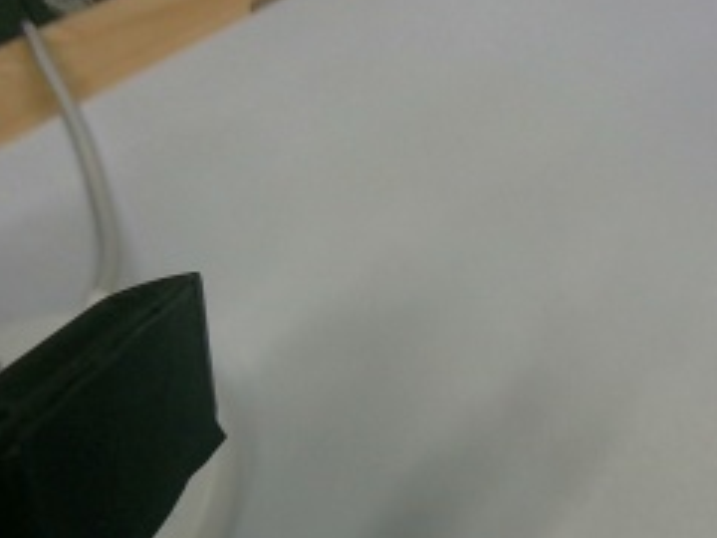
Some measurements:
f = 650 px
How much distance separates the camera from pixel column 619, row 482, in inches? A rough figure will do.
about 9 in
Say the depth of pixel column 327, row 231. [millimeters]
about 299 mm
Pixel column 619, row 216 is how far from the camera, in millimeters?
about 294 mm
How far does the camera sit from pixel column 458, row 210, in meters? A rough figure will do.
about 0.30 m
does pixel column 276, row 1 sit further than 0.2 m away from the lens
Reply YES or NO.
YES
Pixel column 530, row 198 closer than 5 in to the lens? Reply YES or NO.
NO
